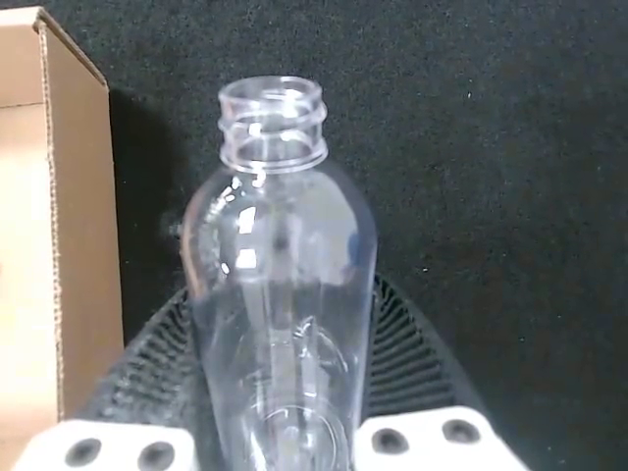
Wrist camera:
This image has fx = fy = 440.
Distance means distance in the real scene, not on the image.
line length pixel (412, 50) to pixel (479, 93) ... 3 cm.
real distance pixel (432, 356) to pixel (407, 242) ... 9 cm.
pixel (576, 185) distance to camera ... 18 cm.
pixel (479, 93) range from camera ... 19 cm.
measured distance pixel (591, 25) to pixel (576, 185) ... 8 cm.
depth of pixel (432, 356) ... 10 cm.
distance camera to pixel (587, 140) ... 19 cm.
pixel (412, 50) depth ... 20 cm.
